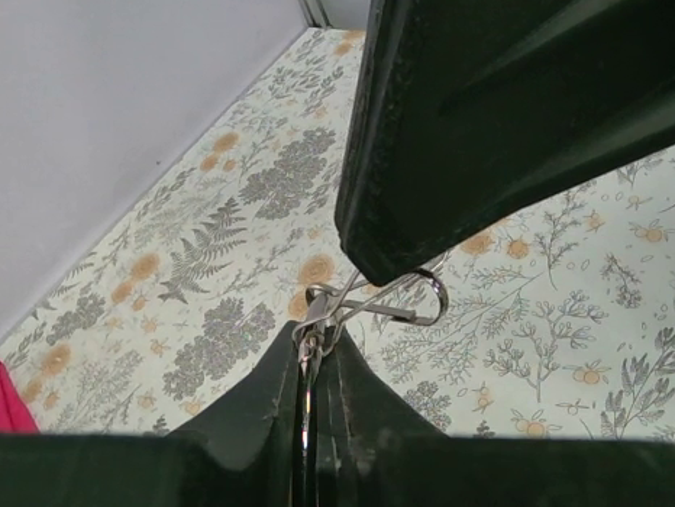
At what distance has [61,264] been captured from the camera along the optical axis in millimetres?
742

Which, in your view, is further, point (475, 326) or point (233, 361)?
point (233, 361)

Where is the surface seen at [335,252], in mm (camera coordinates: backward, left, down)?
(-581, 3, -1)

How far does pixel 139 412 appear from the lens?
0.54 meters

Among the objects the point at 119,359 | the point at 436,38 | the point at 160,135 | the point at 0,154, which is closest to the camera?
the point at 436,38

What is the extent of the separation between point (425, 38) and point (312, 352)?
0.07m

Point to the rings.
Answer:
(380,304)

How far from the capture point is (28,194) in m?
0.69

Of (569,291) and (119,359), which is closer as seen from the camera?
(569,291)

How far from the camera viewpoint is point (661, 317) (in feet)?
1.38

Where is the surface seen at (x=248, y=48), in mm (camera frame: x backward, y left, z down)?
(-871, 138, -316)

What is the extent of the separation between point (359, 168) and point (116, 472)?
78mm

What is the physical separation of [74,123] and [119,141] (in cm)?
6.6

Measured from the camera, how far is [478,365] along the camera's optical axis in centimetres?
44.9

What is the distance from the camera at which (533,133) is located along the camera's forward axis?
9.5 centimetres

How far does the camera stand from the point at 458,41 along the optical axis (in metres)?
0.09

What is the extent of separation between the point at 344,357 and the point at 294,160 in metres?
0.61

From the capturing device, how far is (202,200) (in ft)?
2.37
